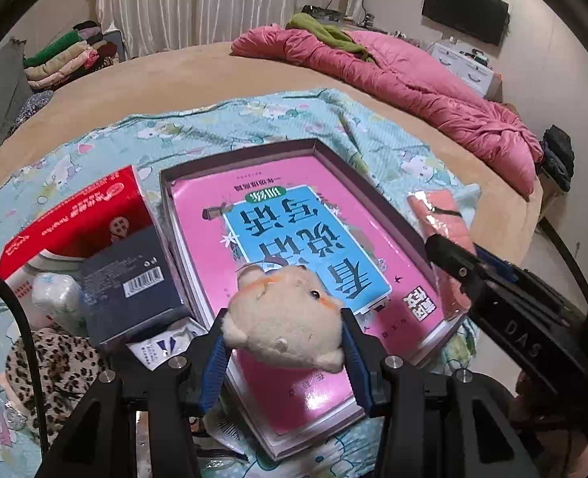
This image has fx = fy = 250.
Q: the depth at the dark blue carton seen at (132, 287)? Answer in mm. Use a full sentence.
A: From the viewpoint of this photo, the dark blue carton seen at (132, 287) is 135 mm away.
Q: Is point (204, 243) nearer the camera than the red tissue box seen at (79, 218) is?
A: Nope.
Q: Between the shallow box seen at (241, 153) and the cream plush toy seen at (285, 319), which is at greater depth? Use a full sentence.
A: From the camera's viewpoint, the farther of the shallow box seen at (241, 153) and the cream plush toy seen at (285, 319) is the shallow box.
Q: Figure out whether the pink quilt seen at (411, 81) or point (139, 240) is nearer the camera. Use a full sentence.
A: Of the pink quilt seen at (411, 81) and point (139, 240), the one nearer the lens is point (139, 240).
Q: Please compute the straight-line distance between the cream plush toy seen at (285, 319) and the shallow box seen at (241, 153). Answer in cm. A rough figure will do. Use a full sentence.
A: Going straight from the cream plush toy seen at (285, 319) to the shallow box seen at (241, 153) covers 26 cm.
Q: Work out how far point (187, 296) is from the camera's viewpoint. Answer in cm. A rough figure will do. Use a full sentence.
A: Point (187, 296) is at a depth of 17 cm.
